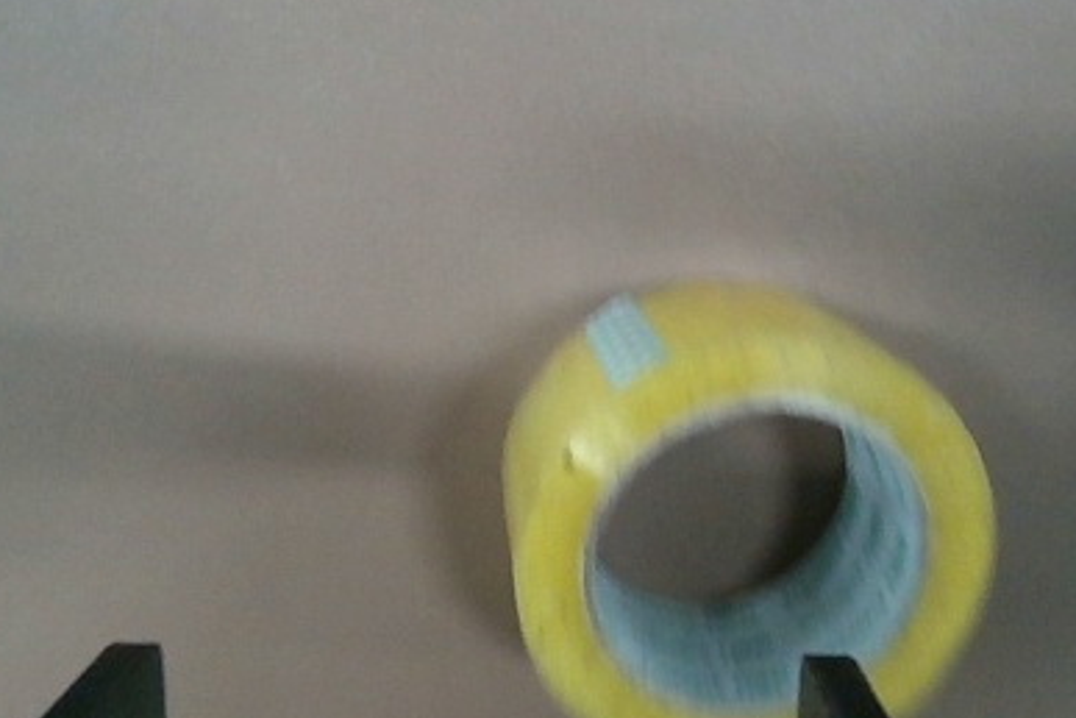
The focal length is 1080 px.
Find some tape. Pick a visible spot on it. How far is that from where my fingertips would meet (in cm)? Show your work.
Where the fingertips would meet: at (483, 712), depth ~ 16.4 cm
Tape: at (682, 683), depth ~ 25.4 cm
Ahead = object depth - fingertip depth = 25.4 - 16.4 = 9.0 cm
Right of the fingertips ~ 4.1 cm
Down from the fingertips ~ 2.7 cm
Total distance = sqrt(ahead**2 + right**2 + down**2) = sqrt(9.0**2 + 4.1**2 + 2.7**2) = 10.3 cm
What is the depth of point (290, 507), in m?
0.276
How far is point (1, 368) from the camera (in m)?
0.261
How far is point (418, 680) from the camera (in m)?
0.291
